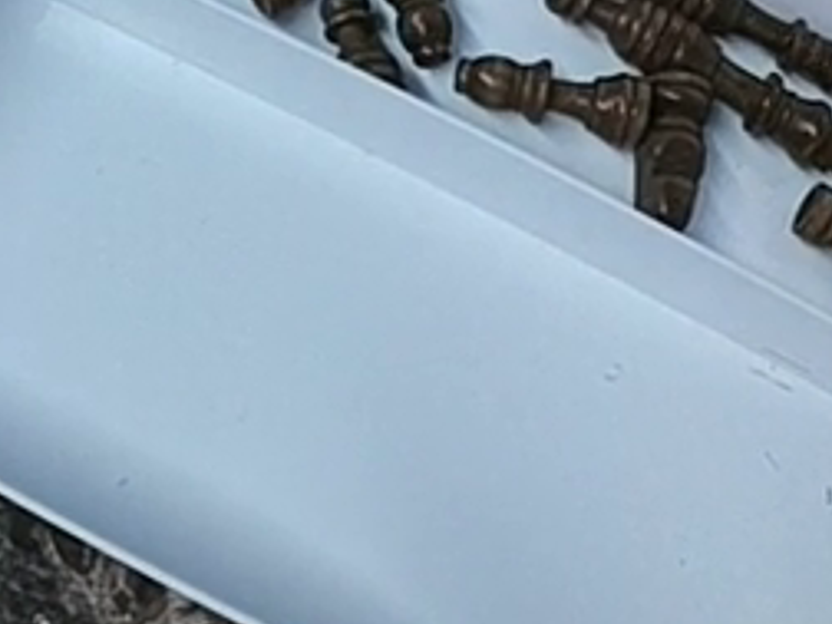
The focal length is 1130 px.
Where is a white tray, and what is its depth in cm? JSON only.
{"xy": [599, 483], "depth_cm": 22.8}
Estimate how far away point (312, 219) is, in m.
0.240
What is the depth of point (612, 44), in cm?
25.3
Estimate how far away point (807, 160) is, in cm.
24.7
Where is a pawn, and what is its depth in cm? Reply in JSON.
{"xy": [612, 110], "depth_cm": 24.2}
